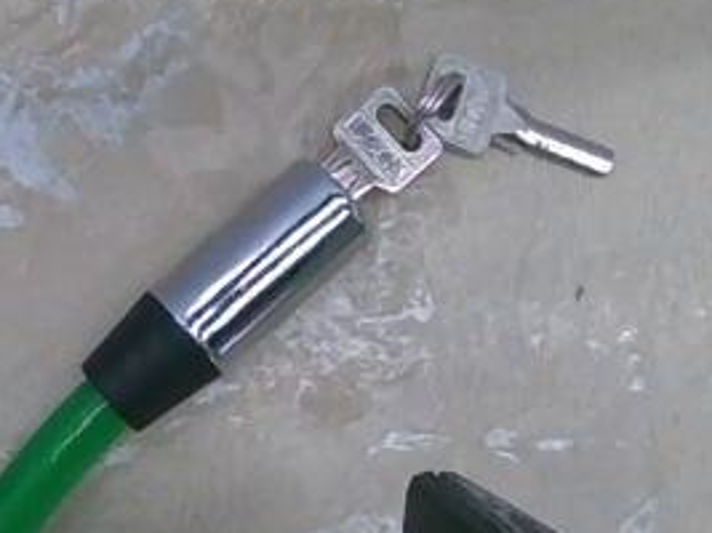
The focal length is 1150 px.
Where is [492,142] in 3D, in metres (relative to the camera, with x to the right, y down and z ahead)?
(0.026, -0.025, 0.243)

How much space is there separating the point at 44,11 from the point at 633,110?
12.2 cm

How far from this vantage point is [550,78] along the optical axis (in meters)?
0.25

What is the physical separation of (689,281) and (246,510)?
0.329 ft

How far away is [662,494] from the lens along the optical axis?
0.24 m

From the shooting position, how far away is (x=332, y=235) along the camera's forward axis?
0.703 ft

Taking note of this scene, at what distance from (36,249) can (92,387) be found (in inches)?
1.30

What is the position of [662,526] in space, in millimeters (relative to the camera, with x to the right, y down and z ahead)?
(58, 51, 239)

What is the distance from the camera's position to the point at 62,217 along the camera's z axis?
22.4 cm

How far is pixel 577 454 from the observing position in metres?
0.24

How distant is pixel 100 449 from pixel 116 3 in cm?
9.1

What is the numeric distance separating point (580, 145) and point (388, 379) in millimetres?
62

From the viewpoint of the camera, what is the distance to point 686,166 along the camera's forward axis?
251mm

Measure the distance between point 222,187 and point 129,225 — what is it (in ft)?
0.07

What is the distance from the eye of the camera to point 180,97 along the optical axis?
23.2 centimetres

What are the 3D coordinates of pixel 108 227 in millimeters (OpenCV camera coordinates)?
(-50, -8, 225)

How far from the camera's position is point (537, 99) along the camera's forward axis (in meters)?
0.25

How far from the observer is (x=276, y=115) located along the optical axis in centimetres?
23.5
